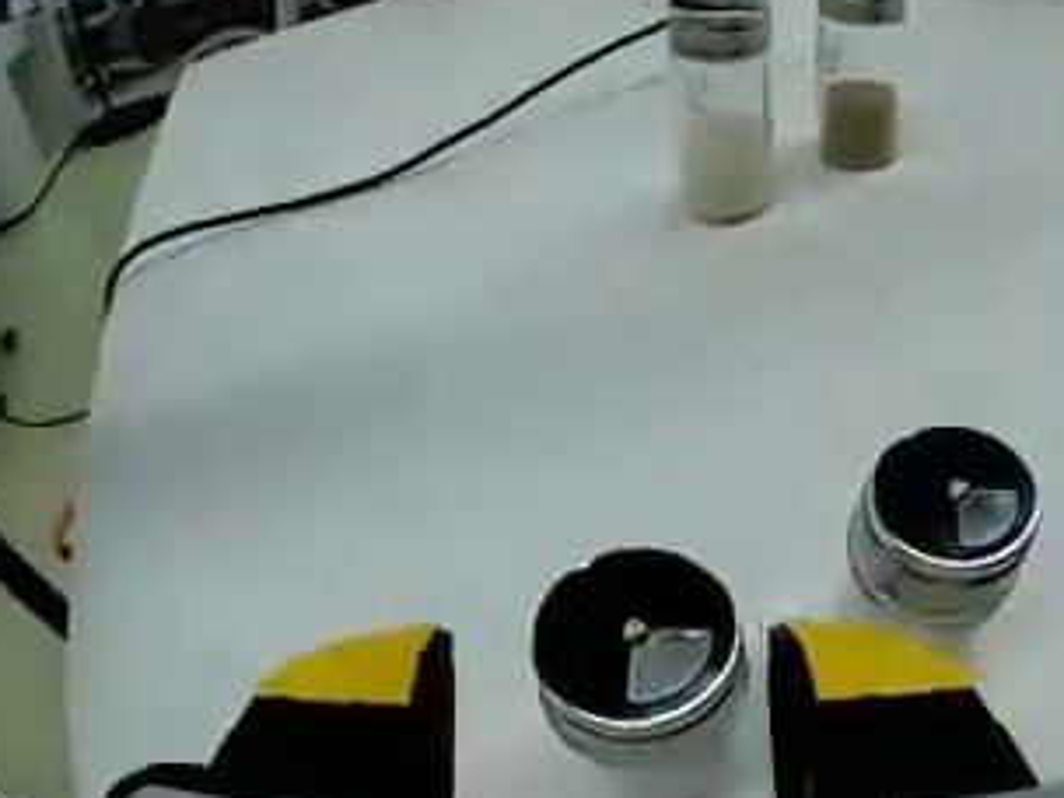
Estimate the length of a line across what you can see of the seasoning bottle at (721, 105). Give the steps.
True size ≈ 4.6 cm
Edges: (679, 107), (766, 104)
Size in pixels = √((766 − 679)² + (107 − 104)²) = 87 px
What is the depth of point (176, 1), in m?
3.369
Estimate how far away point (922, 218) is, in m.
0.396
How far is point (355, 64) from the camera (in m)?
0.724
